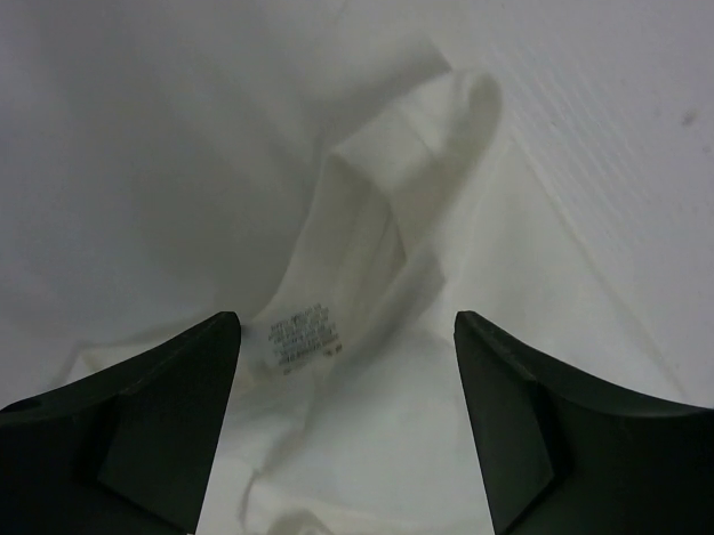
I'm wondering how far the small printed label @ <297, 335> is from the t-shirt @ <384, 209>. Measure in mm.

57 millimeters.

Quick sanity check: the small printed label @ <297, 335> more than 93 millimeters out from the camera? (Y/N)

Y.

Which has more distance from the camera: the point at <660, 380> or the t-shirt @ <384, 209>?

The point at <660, 380>.

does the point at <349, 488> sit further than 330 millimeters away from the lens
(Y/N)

N.

